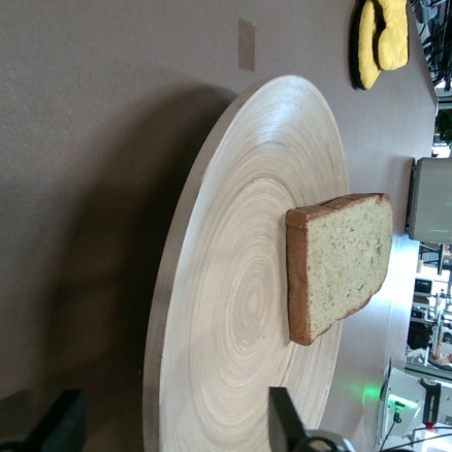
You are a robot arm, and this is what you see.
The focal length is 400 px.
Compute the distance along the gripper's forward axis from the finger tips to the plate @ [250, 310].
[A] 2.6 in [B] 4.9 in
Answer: B
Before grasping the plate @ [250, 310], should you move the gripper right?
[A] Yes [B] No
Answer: A
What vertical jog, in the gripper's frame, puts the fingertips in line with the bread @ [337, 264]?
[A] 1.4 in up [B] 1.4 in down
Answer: A
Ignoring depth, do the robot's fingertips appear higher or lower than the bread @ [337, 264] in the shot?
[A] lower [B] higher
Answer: A
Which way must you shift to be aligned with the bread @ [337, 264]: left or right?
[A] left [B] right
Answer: B
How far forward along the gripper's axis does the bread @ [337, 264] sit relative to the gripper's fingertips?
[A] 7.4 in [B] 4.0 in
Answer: A
